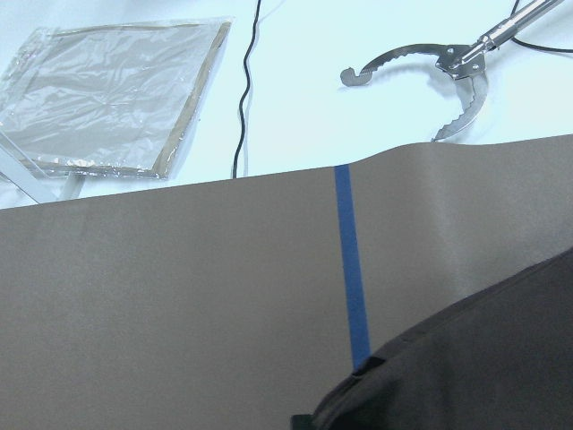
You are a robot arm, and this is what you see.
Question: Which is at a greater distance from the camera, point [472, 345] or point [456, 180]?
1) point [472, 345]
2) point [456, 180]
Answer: 2)

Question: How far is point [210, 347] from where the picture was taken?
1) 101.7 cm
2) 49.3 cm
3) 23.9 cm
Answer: 3)

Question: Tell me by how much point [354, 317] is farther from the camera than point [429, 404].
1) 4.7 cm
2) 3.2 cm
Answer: 1)

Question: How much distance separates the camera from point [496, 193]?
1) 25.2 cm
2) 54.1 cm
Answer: 1)

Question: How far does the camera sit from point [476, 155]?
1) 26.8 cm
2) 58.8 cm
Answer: 1)

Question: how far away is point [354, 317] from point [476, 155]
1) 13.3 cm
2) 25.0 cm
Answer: 1)

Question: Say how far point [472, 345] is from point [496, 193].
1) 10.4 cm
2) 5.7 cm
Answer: 1)

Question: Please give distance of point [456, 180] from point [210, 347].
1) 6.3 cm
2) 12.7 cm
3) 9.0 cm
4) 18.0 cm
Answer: 4)

